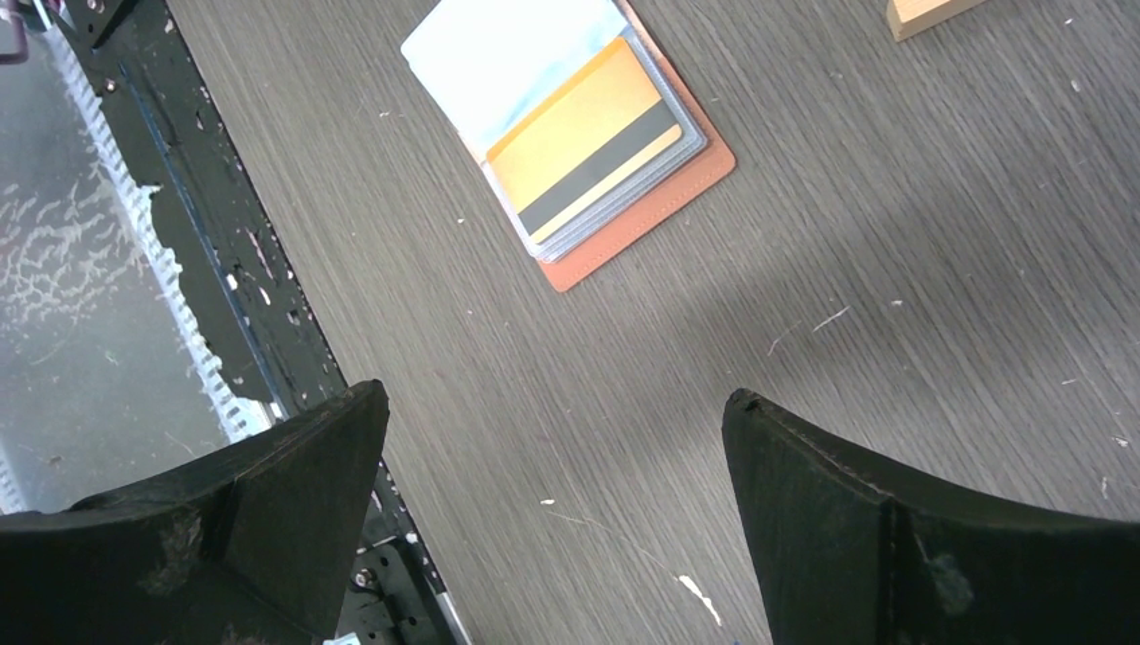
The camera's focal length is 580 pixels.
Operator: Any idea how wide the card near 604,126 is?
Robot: In reality, the card near 604,126 is 5.3 cm wide.
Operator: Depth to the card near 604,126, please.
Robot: Seen from the camera, the card near 604,126 lies at a depth of 25.8 cm.
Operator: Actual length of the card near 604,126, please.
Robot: Measured end to end, the card near 604,126 is approximately 8.5 cm.
